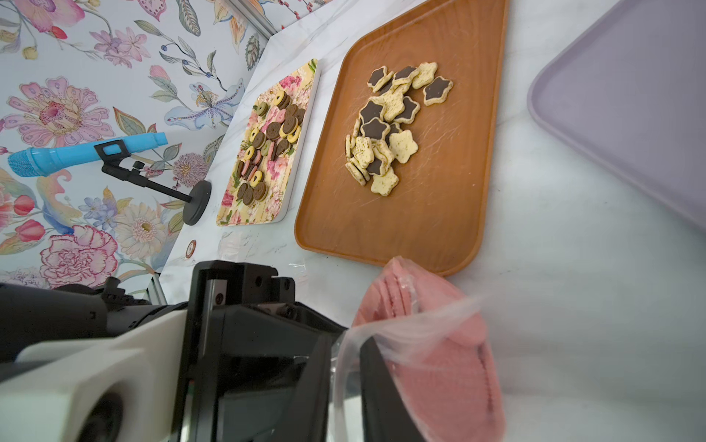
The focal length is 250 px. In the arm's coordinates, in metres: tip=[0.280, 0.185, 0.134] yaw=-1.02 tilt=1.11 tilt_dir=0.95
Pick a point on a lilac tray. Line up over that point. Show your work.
Lilac tray: pixel (619, 95)
Where the gripper would land: (448, 356)
Gap right in the image ≈ 0.142 m
Gap up in the image ≈ 0.141 m
Image right, in the arm's axes = (cos(yaw), sin(yaw)) = (cos(-1.02), sin(-1.02)) = (0.523, -0.852)
Image up, in the arm's axes = (-sin(yaw), cos(yaw)) = (0.852, 0.523)
Move = gap right × image right + gap up × image up = 0.142 × (0.523, -0.852) + 0.141 × (0.852, 0.523) = (0.194, -0.047) m
New position = tip + move = (0.280, 0.185) + (0.194, -0.047) = (0.474, 0.138) m
Length of the move = √(0.194² + (-0.047)²) = 0.200 m
Lined up before the move (within 0.02 m)? 0.200 ≥ 0.02, so no
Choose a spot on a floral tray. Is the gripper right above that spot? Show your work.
Floral tray: pixel (268, 210)
Where the gripper would land: (448, 356)
Gap right in the image ≈ -0.248 m
Gap up in the image ≈ 0.192 m
Image right, in the arm's axes = (cos(yaw), sin(yaw)) = (cos(-1.02), sin(-1.02)) = (0.523, -0.852)
Image up, in the arm's axes = (-sin(yaw), cos(yaw)) = (0.852, 0.523)
Move = gap right × image right + gap up × image up = -0.248 × (0.523, -0.852) + 0.192 × (0.852, 0.523) = (0.034, 0.312) m
New position = tip + move = (0.280, 0.185) + (0.034, 0.312) = (0.314, 0.497) m
Length of the move = √(0.034² + 0.312²) = 0.314 m
Lined up (within 0.02 m)? 0.314 ≥ 0.02, so no
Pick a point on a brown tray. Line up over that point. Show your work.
Brown tray: pixel (423, 223)
Where the gripper would land: (448, 356)
Gap right in the image ≈ -0.003 m
Gap up in the image ≈ 0.098 m
Image right, in the arm's axes = (cos(yaw), sin(yaw)) = (cos(-1.02), sin(-1.02)) = (0.523, -0.852)
Image up, in the arm's axes = (-sin(yaw), cos(yaw)) = (0.852, 0.523)
Move = gap right × image right + gap up × image up = -0.003 × (0.523, -0.852) + 0.098 × (0.852, 0.523) = (0.082, 0.054) m
New position = tip + move = (0.280, 0.185) + (0.082, 0.054) = (0.362, 0.239) m
Length of the move = √(0.082² + 0.054²) = 0.098 m
Lined up before the move (within 0.02 m)? 0.098 ≥ 0.02, so no
